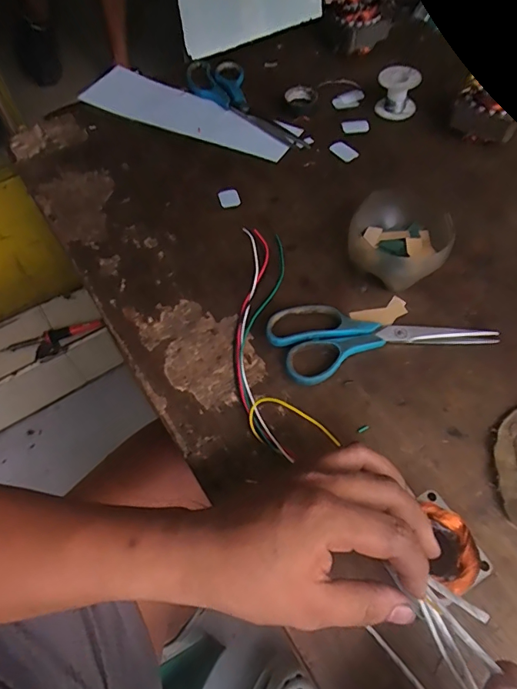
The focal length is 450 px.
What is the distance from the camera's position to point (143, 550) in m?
0.255

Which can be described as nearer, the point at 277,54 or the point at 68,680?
the point at 68,680

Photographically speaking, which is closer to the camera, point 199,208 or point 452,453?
point 452,453

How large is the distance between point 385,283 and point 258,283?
120 millimetres

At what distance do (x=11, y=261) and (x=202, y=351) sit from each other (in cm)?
71.5

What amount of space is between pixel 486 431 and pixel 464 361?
0.065m

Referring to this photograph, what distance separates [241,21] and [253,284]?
44.03 inches

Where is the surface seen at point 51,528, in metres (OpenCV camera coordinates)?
(-0.125, 0.111, 0.271)

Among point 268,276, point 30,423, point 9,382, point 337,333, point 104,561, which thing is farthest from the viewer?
point 30,423

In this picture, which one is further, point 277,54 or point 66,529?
point 277,54

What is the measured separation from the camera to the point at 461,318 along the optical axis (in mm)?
424

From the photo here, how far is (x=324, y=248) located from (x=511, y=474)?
0.265 metres

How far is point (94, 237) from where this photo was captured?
1.590 feet

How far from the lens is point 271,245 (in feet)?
1.531

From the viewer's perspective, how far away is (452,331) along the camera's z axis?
413 millimetres

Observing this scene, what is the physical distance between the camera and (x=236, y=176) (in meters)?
0.526

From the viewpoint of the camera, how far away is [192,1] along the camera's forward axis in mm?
1136

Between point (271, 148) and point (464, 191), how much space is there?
0.228 metres

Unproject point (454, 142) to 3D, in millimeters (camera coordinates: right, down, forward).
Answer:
(240, -248, 554)

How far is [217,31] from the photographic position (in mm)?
1191

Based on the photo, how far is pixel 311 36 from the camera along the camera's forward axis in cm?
67.1

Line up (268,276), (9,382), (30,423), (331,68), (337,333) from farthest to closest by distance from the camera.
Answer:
(30,423) > (9,382) > (331,68) > (268,276) > (337,333)

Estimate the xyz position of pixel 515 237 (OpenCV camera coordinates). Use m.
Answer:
(0.270, -0.112, 0.474)
